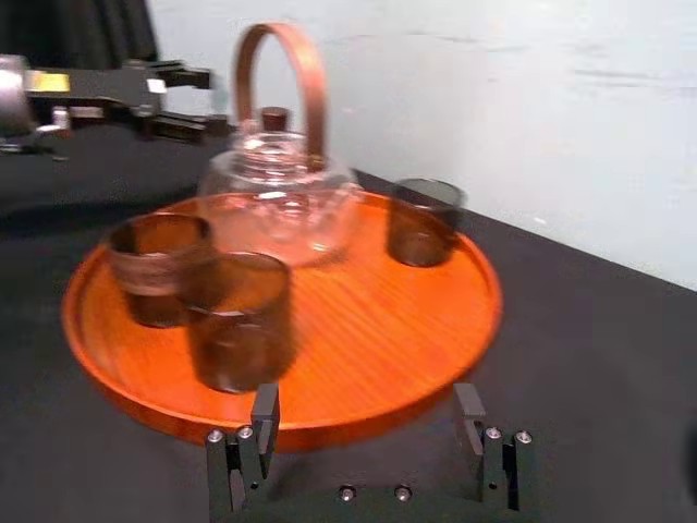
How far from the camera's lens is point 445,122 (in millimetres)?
506

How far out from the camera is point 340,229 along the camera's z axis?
1.189 feet

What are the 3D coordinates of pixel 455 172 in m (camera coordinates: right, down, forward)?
(0.127, -0.116, 0.520)

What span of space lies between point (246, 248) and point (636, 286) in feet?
1.11

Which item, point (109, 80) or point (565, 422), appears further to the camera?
point (109, 80)

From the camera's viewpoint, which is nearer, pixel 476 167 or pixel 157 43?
pixel 476 167

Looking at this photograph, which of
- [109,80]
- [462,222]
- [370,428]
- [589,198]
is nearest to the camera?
[370,428]

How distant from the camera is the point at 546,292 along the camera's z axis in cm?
36.1

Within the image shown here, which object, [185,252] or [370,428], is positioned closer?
[370,428]

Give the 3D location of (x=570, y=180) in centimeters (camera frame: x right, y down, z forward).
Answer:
(22.1, -8.9, 43.0)

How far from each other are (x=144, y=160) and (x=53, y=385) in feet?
1.47

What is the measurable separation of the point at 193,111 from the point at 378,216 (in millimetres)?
646

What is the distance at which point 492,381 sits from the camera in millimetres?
271

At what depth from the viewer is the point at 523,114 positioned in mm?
441

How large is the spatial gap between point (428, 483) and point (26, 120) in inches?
14.93

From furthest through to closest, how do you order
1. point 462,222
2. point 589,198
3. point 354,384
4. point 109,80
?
point 462,222, point 589,198, point 109,80, point 354,384

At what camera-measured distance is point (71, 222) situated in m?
0.44

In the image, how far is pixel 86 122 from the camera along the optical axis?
1.135 feet

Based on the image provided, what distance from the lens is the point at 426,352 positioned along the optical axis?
0.29m

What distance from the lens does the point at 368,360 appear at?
0.28 m

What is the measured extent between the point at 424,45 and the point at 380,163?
0.16 meters

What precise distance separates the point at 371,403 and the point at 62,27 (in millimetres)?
1068

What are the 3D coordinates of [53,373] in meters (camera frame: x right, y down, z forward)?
(-0.185, 0.065, 0.264)
